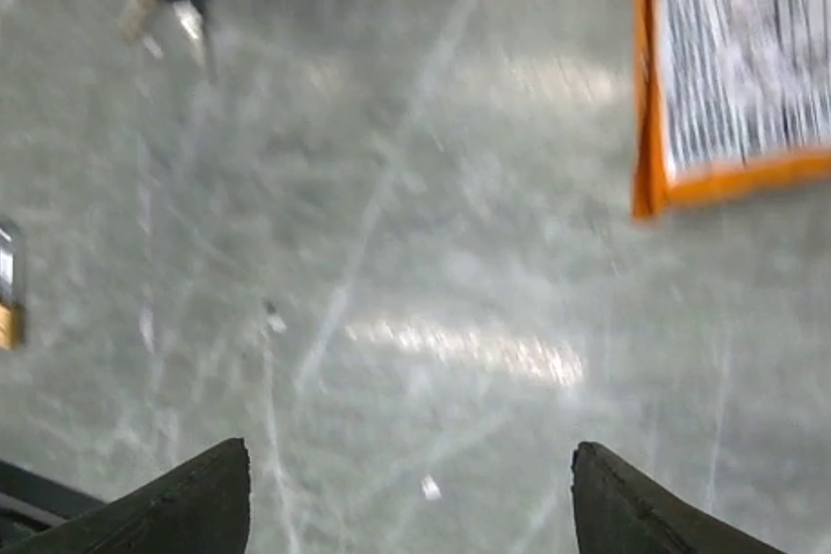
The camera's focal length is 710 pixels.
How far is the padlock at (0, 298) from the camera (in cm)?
41.9
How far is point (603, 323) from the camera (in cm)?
27.2
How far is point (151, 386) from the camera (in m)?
0.39
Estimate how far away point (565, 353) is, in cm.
28.1
